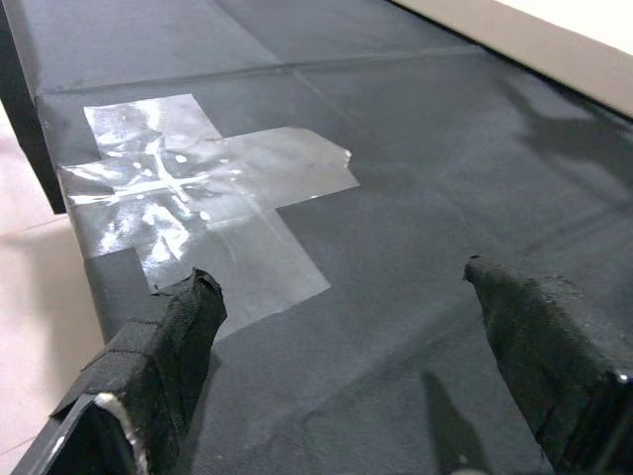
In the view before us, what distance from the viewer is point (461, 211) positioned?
0.694 feet

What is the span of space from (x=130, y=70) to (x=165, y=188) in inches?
4.82

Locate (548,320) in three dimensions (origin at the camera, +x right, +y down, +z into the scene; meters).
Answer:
(0.042, 0.015, 0.073)

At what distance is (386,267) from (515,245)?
0.07m

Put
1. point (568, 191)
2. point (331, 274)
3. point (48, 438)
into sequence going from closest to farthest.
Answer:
point (48, 438), point (331, 274), point (568, 191)

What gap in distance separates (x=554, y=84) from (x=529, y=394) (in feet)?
1.26

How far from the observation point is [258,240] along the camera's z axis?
0.18 meters

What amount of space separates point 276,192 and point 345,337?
0.08 metres

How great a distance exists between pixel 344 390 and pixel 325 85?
21.6 centimetres

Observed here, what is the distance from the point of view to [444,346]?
0.512 feet

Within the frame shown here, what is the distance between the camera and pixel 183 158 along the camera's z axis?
21.2 cm

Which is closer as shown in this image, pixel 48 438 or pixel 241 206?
pixel 48 438

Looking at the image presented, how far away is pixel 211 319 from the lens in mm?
93

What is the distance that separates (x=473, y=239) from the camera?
7.86 inches

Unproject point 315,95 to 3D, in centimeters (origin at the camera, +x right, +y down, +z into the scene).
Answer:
(-0.2, -9.5, 27.2)

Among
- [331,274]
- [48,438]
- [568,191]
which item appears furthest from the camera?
[568,191]

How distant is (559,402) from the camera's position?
69 millimetres

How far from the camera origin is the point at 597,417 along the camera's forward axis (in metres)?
0.06

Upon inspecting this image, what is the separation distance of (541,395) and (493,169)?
0.20 m

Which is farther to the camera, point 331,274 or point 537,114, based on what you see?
point 537,114

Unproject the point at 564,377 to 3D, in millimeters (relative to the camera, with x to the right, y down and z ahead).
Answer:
(42, 24, 68)

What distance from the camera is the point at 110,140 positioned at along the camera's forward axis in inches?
8.43

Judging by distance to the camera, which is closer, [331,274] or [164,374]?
[164,374]
